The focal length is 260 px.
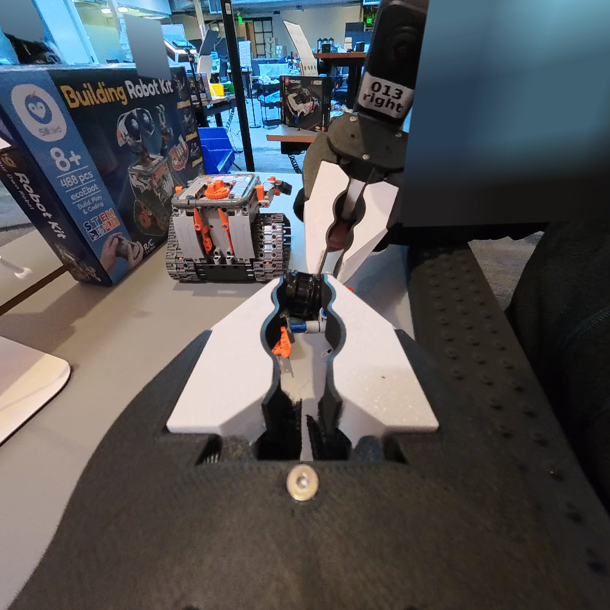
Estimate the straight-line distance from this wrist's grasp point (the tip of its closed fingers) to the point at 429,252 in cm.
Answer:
29.0

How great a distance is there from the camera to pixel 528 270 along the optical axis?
29.0 cm

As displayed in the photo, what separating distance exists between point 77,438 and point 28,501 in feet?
0.14

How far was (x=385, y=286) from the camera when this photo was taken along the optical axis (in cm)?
34.8

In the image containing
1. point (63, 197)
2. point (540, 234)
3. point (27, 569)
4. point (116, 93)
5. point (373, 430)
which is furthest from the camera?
point (540, 234)

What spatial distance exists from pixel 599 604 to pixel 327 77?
190.0cm

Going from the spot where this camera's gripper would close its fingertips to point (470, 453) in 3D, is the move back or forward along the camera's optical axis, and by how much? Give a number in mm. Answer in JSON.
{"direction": "back", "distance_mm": 94}

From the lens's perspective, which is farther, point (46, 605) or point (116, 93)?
point (116, 93)

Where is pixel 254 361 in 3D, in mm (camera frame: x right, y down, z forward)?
(-16, 18, 81)

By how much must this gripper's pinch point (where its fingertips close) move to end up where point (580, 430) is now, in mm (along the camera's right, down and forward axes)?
(205, 109, 38)

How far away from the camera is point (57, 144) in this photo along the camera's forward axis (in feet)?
0.87

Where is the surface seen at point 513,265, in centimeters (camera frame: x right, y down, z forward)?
(135.9, -26.0, 166.7)

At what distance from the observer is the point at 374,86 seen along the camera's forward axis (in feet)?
0.62

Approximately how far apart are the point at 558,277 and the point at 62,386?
0.48 m

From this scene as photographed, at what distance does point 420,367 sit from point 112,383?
0.28m

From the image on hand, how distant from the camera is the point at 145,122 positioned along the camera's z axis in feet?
1.20

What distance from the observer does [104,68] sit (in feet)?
0.99

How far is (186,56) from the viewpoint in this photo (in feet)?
7.56

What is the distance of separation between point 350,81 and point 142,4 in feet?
19.47

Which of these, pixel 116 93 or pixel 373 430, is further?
pixel 116 93

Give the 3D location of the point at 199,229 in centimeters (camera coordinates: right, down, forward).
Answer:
(-12.6, -9.0, 30.7)

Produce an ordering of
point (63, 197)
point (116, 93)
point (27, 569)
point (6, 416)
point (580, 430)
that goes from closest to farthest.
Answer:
1. point (27, 569)
2. point (580, 430)
3. point (6, 416)
4. point (63, 197)
5. point (116, 93)

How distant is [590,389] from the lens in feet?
0.62

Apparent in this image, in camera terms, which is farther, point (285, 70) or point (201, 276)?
point (285, 70)

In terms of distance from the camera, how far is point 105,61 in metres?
4.93

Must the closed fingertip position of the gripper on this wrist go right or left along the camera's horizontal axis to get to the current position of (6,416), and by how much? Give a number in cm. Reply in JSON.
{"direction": "left", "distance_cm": 25.9}

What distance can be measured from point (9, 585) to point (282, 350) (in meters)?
0.22
